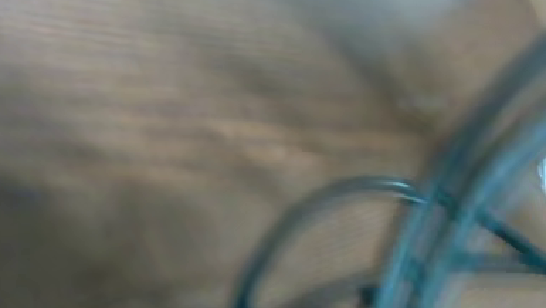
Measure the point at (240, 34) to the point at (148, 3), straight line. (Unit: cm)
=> About 6.3 cm.
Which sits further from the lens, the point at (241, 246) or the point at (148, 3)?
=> The point at (148, 3).
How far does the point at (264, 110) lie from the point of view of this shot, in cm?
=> About 29.9 cm.
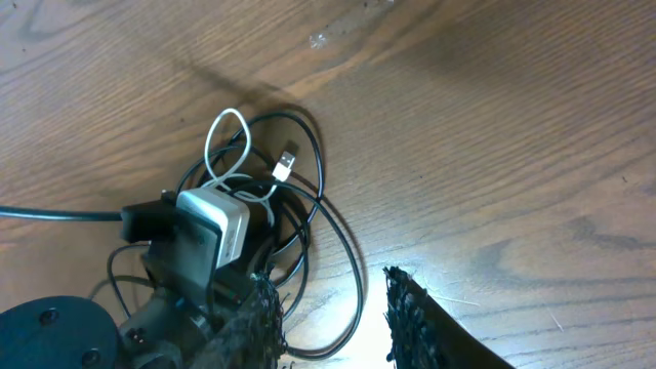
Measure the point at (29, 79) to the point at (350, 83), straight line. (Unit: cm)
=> About 42.8 cm.
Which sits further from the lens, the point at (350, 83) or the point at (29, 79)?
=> The point at (29, 79).
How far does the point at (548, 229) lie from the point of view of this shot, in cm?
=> About 25.7 cm.
